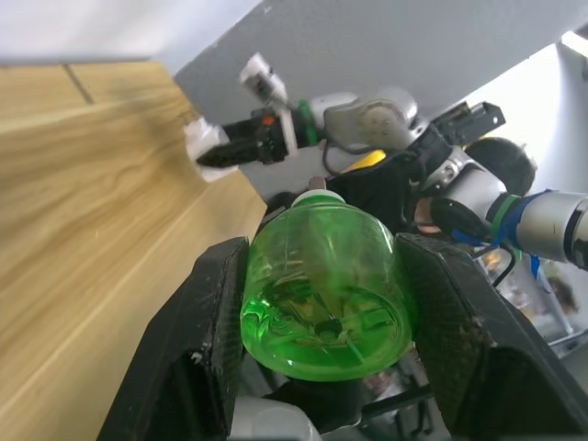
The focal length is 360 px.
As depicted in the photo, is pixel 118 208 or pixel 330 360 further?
pixel 118 208

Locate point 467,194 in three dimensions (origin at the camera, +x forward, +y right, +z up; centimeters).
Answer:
(36.3, 17.8, 2.3)

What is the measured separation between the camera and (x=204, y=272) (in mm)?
77

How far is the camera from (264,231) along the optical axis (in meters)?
0.100

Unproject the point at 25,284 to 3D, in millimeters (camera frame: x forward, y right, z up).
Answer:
(226, -167, -42)

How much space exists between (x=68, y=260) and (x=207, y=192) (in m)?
0.213

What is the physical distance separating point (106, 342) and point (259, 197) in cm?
36.3

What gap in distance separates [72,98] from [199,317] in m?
0.362

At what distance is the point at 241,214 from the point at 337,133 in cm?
18.2

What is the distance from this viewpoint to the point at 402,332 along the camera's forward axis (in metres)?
0.084

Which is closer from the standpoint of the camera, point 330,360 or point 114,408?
point 114,408

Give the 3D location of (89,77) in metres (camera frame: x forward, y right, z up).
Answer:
(0.380, -0.212, 0.146)

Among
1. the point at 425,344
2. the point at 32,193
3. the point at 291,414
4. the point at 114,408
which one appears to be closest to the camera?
the point at 114,408

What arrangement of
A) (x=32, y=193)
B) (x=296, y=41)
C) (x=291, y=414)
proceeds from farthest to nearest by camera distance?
(x=296, y=41)
(x=291, y=414)
(x=32, y=193)

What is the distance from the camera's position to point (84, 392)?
0.224 m

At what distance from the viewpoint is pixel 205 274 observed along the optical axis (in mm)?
76

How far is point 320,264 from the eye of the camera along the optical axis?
80 millimetres

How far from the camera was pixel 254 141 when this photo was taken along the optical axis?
392 mm

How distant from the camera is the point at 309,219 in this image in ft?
0.307

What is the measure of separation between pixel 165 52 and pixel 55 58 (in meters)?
0.240

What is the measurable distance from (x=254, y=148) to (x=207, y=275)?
32.9 cm

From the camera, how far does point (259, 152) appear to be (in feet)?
1.292

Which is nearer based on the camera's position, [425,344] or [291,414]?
[425,344]
